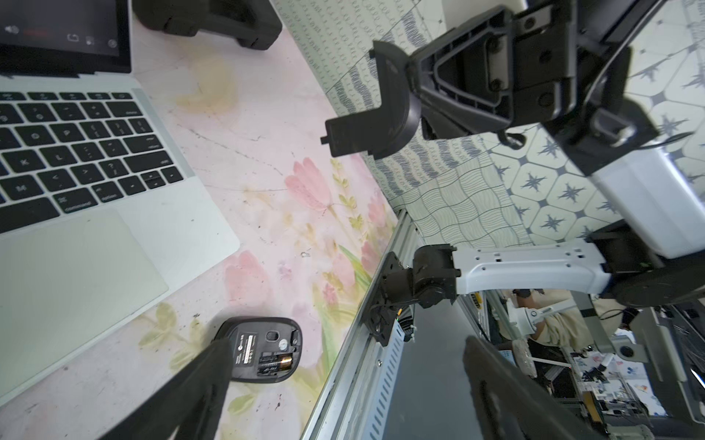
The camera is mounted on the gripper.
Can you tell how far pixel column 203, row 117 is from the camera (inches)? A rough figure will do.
13in
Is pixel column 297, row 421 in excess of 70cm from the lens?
no
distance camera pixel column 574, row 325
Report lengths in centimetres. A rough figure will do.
111cm
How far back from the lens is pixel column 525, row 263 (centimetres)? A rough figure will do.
38cm
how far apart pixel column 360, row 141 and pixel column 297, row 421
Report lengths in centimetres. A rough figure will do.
31cm
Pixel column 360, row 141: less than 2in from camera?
no
